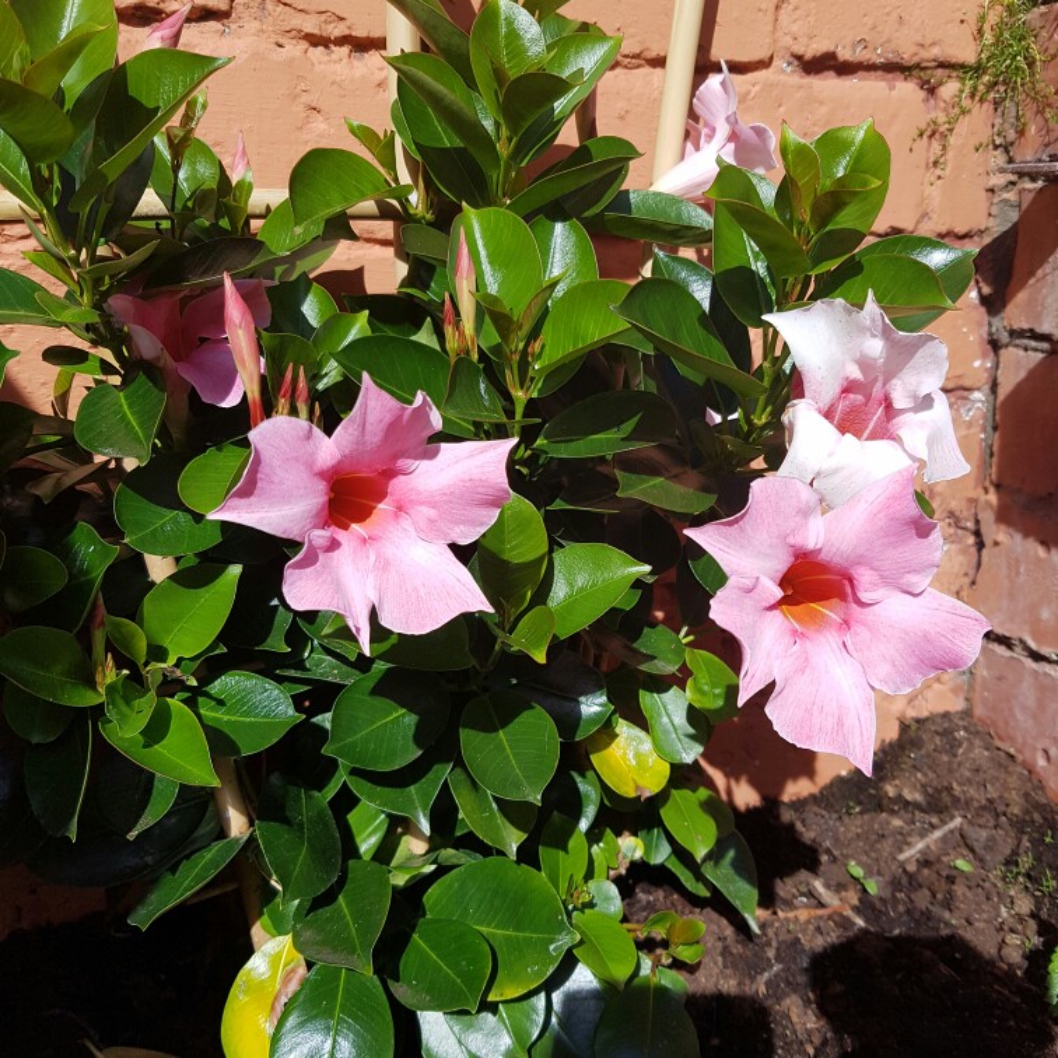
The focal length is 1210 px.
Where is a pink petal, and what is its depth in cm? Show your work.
Position in the image: (824, 700)
Endpoints: (795, 645), (865, 774)
Span in the image = √((865 - 795)² + (774 - 645)²) = 147 px
True span ≈ 3.9 cm
Distance = focal length · true span / span in the image = 1210 · 3.9 / 147 = 32.1 cm
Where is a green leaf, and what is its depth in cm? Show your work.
Position in the image: (507, 920)
Endpoints: (456, 868), (553, 969)
Span in the image = √((553 - 456)² + (969 - 868)²) = 140 px
True span ≈ 4.6 cm
Distance = focal length · true span / span in the image = 1210 · 4.6 / 140 = 39.8 cm
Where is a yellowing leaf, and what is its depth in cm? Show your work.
Position in the image: (627, 760)
Endpoints: (594, 732), (664, 788)
Span in the image = √((664 - 594)² + (788 - 732)²) = 90 px
True span ≈ 3.2 cm
Distance = focal length · true span / span in the image = 1210 · 3.2 / 90 = 43.0 cm
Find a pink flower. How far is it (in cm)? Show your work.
Position in the image: (372, 512)
Endpoints: (247, 468), (470, 540)
Span in the image = √((470 - 247)² + (540 - 468)²) = 234 px
True span ≈ 5.9 cm
Distance = focal length · true span / span in the image = 1210 · 5.9 / 234 = 30.5 cm
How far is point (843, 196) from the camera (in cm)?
32.7
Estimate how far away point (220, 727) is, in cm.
35.1
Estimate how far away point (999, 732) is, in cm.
61.2
